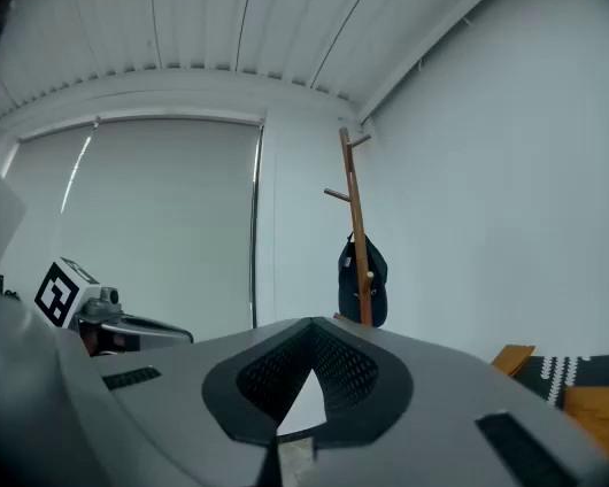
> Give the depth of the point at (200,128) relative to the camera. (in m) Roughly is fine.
1.22 meters.
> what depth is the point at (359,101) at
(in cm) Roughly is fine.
151 centimeters.
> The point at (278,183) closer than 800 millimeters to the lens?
No.
